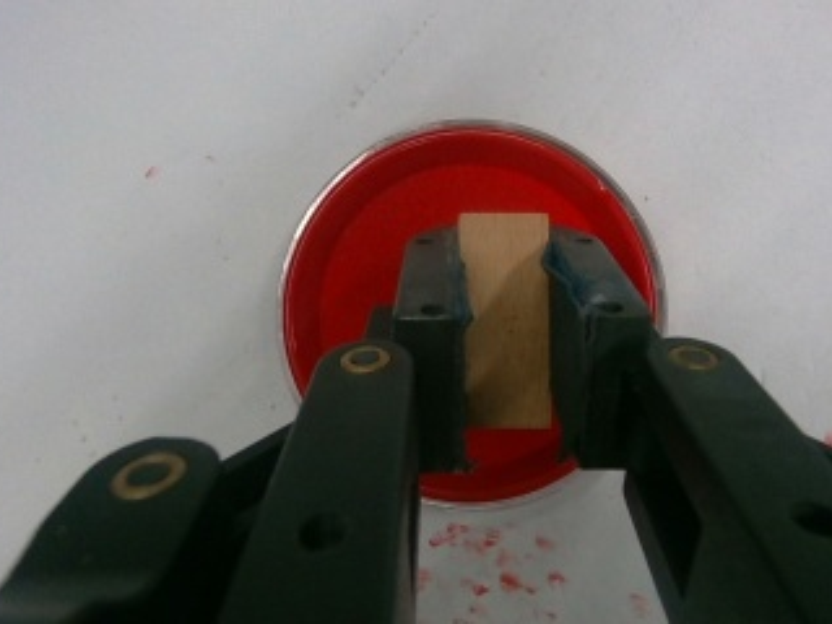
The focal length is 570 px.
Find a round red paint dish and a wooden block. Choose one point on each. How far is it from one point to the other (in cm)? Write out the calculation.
Round red paint dish: pixel (456, 167), depth ≈ 11.9 cm
Wooden block: pixel (503, 240), depth ≈ 10.1 cm
Difference across the image ≈ 2.0 cm
Depth difference = 11.9 − 10.1 = 1.8 cm
Straight-line distance = √(difference across the image² + depth difference²) = √(2.0² + 1.8²) = 2.7 cm
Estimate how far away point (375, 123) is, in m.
0.132
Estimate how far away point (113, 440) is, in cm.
13.6
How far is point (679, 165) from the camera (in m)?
0.126
